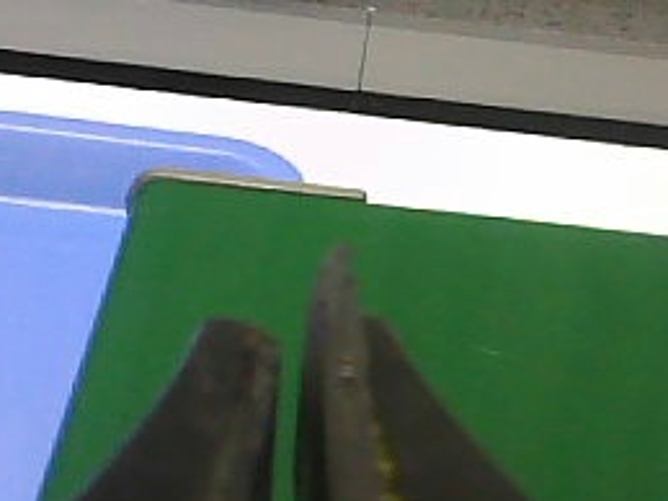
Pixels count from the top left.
Judging by eye, the point at (x=377, y=241) is four hundred fourteen millimetres from the camera.
The point at (x=220, y=9) is at a depth of five hundred eighty-five millimetres.
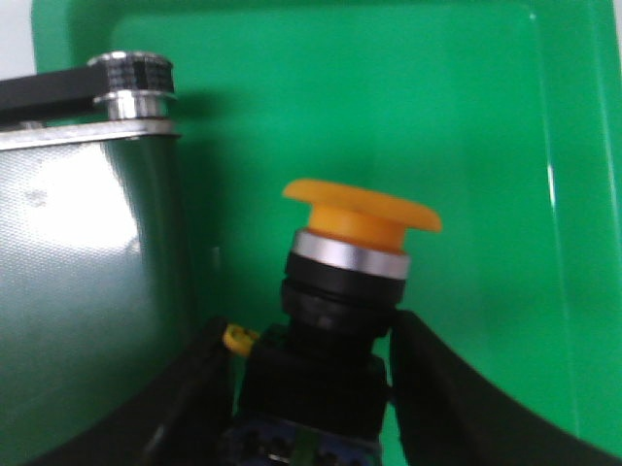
Judging by eye, the button near (x=361, y=219) is one hundred seven millimetres from the camera.
The green tray near (x=477, y=117) is at a depth of two hundred fifty-six millimetres.
